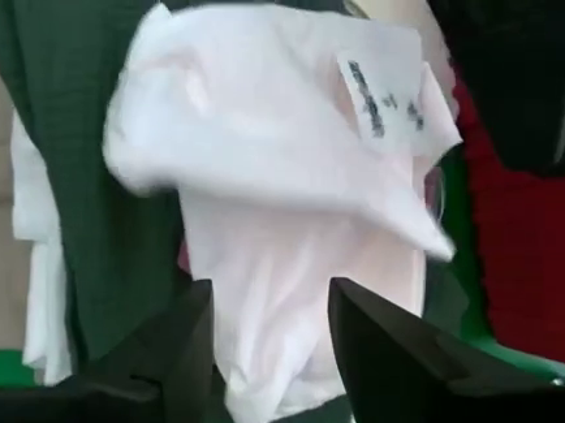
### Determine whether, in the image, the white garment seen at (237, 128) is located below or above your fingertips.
In the image, the white garment seen at (237, 128) is above the fingertips.

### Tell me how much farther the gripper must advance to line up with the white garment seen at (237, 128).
Looks like 7.4 cm.

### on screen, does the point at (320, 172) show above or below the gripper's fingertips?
The point at (320, 172) appears above the gripper's fingertips in the frame.

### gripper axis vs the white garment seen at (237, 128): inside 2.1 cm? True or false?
false

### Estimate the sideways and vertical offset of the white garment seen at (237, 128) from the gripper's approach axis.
Go 0.8 cm left and 3.6 cm up.

